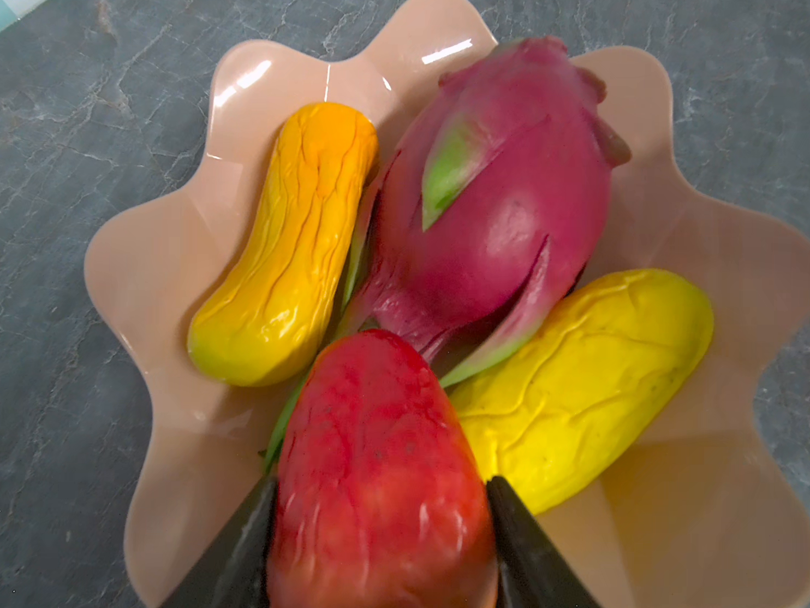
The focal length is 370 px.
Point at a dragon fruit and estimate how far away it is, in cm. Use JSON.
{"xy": [487, 196], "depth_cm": 11.8}
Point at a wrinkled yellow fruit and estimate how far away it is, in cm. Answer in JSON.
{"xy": [559, 408], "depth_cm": 11.7}
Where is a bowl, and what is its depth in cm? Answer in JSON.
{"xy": [686, 538], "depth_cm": 11.8}
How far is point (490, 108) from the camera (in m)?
0.124
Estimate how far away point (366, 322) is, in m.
0.143
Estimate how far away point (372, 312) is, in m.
0.144
